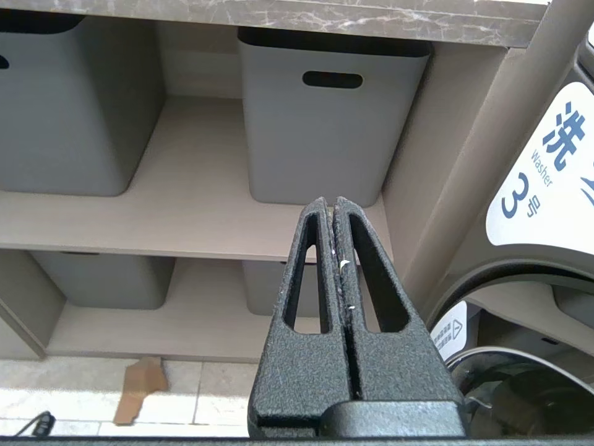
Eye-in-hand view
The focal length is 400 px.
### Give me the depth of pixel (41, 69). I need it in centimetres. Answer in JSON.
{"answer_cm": 51.6}

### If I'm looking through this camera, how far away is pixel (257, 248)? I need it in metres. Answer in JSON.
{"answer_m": 0.676}

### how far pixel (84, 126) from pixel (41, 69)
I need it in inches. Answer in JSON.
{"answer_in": 3.7}

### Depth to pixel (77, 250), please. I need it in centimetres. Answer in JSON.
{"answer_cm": 66.3}

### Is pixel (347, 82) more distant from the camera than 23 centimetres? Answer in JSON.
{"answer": true}

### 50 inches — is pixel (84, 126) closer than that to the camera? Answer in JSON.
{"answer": true}

